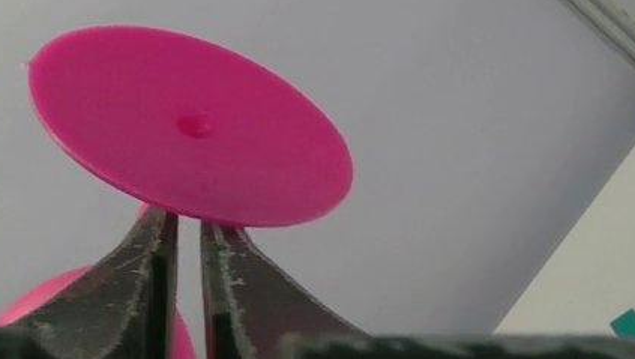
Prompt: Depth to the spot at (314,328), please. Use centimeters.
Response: ~7.7 cm

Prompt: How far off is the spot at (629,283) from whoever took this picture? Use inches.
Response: ~28.3 in

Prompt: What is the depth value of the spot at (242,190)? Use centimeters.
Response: ~12.8 cm

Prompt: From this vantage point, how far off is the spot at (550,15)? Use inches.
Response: ~35.0 in

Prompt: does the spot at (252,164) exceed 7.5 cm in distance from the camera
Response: yes

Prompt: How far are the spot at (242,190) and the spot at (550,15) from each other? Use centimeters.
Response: ~85.1 cm

